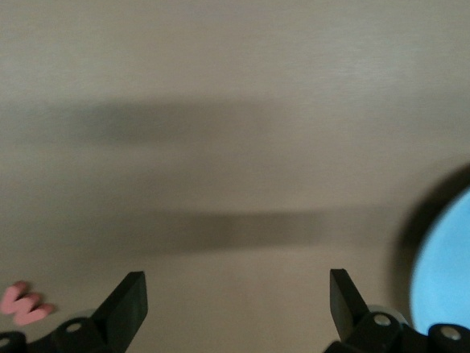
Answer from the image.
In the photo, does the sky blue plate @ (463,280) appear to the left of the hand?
no

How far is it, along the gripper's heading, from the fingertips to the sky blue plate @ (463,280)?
7.6cm

